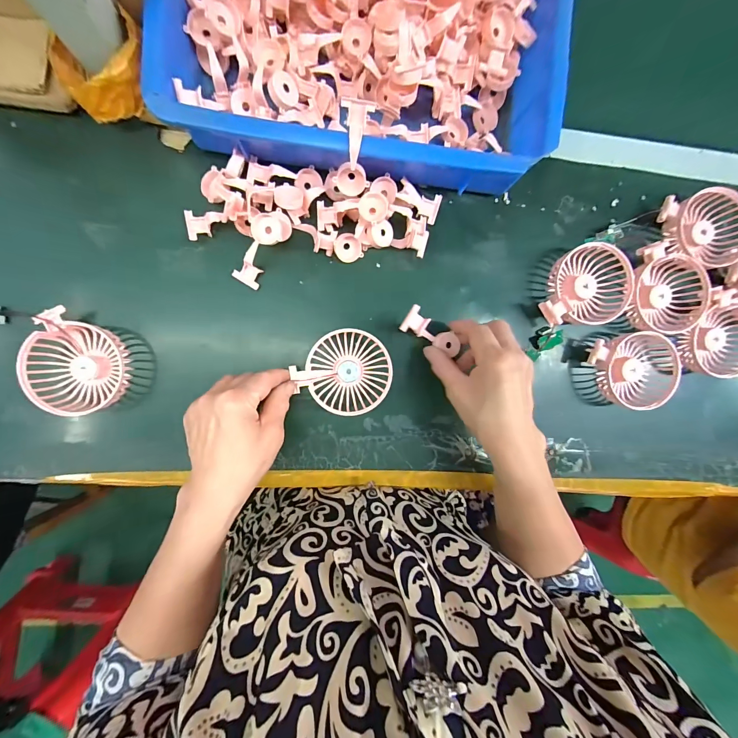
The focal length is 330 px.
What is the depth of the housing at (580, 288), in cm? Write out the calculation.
Edge pixels: (547, 283), (634, 283)
Real span ~ 10.0 cm
Apparent span = 634 - 547 = 87 px
Depth = focal length * real span / apparent span = 330 * 10.0 / 87 = 37.9 cm
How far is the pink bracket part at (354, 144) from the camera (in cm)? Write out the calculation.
Edge pixels: (361, 101), (347, 196)
Real span ~ 8.8 cm
Apparent span = sqrt((361 - 347)**2 + (196 - 101)**2) = 96 px
Depth = focal length * real span / apparent span = 330 * 8.8 / 96 = 30.3 cm
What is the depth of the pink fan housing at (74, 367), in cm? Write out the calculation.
Edge pixels: (15, 361), (130, 361)
Real span ~ 11.4 cm
Apparent span = 130 - 15 = 115 px
Depth = focal length * real span / apparent span = 330 * 11.4 / 115 = 32.7 cm
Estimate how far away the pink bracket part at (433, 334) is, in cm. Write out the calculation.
Edge pixels: (405, 316), (461, 350)
Real span ~ 6.9 cm
Apparent span = sqrt((461 - 405)**2 + (350 - 316)**2) = 66 px
Depth = focal length * real span / apparent span = 330 * 6.9 / 66 = 34.5 cm
